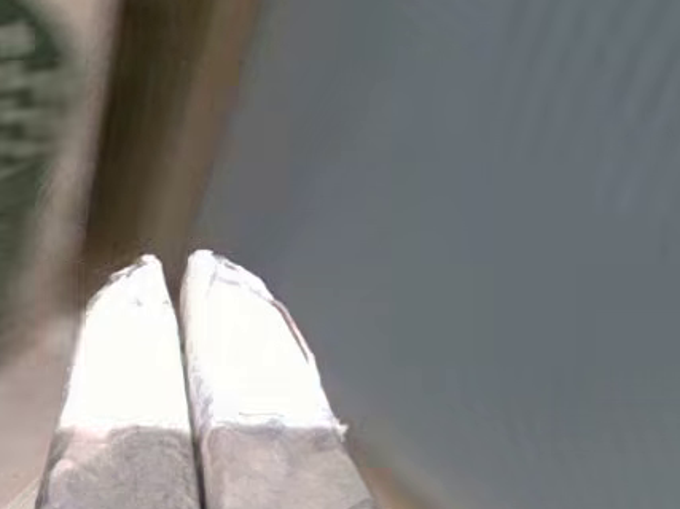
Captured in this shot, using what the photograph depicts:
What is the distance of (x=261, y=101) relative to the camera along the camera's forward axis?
529 millimetres

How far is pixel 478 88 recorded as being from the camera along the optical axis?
1.468 ft

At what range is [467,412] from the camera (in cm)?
58.1

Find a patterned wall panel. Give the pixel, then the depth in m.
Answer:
[660, 155], 0.417 m

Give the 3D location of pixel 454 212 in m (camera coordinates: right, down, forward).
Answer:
(0.049, -0.019, 0.497)

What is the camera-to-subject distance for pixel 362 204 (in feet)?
1.741

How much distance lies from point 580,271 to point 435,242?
71mm

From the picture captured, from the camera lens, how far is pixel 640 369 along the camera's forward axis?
1.595 feet

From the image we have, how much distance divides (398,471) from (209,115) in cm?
25.4

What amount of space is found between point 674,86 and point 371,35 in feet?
0.411

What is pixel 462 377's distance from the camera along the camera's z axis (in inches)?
22.20

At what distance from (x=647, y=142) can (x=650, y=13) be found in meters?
0.051

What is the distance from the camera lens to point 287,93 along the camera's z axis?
0.515 m

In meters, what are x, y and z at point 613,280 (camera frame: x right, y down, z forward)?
(0.109, 0.012, 0.466)

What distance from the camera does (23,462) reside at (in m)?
0.712
